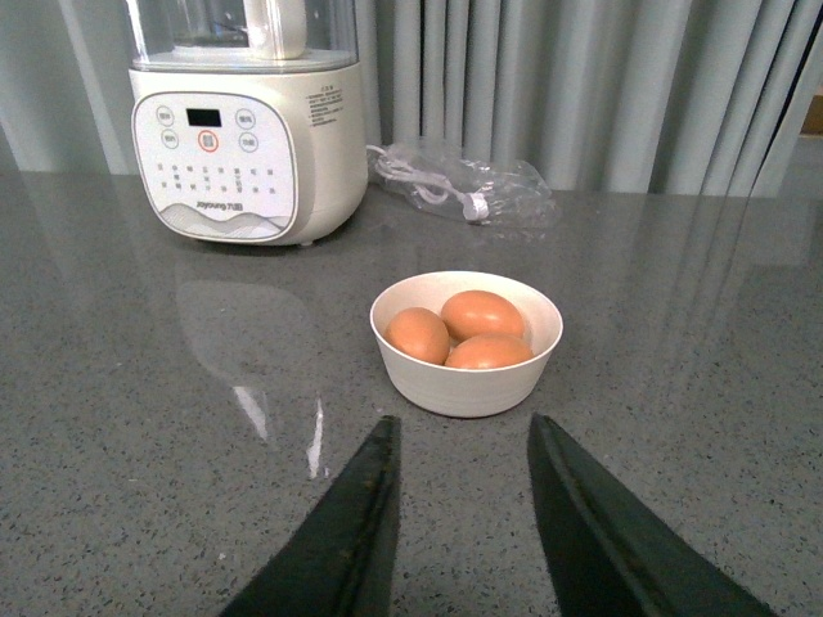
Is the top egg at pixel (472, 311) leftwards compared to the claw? no
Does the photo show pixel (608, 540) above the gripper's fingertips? No.
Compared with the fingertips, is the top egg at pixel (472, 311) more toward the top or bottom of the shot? The top egg at pixel (472, 311) is nearer the top of the shot than the fingertips.
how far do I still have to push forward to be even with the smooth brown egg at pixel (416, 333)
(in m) That'd be 0.188 m.
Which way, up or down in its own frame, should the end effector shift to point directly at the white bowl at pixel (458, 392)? You'd move down.
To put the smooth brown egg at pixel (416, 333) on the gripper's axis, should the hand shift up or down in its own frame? The gripper should go down.
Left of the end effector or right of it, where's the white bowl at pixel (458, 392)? right
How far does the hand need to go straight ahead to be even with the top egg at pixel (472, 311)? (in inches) Approx. 8.7 in.
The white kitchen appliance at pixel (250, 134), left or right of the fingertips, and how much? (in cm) That's 14.6 cm left.
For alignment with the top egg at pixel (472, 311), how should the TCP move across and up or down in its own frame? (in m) It's 0.031 m right and 0.099 m down.
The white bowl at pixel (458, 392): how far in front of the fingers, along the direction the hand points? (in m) Still 0.149 m.
